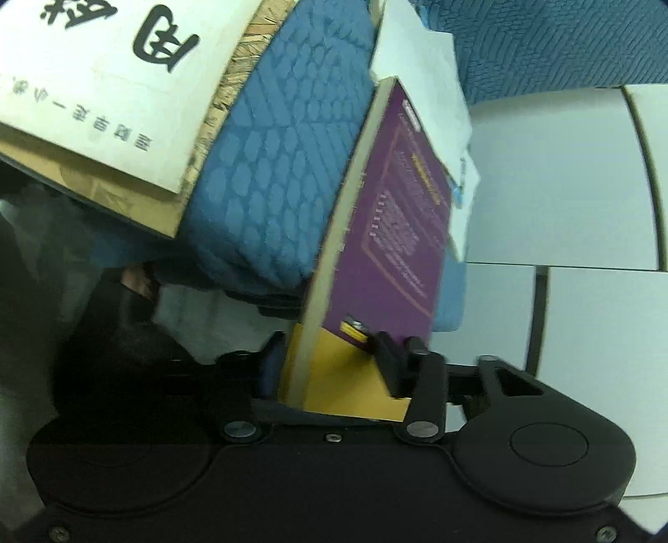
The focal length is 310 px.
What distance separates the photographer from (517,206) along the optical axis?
46.5 cm

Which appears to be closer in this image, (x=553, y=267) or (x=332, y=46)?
(x=332, y=46)

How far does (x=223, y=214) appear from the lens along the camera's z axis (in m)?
0.110

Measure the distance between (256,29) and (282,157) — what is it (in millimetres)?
60

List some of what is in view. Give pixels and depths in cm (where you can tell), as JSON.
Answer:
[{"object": "thick purple book", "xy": [397, 217]}, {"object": "blue quilted cover", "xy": [284, 167], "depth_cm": 13.3}]

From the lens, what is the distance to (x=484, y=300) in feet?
1.572

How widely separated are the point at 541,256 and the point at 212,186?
0.506 meters

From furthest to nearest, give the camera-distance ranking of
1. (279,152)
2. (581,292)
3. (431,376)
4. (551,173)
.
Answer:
(551,173) > (581,292) > (279,152) > (431,376)

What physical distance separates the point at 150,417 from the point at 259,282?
0.300ft

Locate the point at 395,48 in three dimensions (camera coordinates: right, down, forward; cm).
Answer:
(5.7, -19.2, 22.3)

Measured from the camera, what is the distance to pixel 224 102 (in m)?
0.091

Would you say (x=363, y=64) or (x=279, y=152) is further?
(x=363, y=64)

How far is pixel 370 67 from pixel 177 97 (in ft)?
0.589

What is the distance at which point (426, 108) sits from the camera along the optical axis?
0.275 meters

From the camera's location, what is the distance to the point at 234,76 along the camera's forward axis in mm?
92

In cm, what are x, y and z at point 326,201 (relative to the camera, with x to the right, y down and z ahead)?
(-0.3, -3.3, 16.0)

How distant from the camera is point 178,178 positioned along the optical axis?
72mm

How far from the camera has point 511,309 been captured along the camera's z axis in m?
0.448
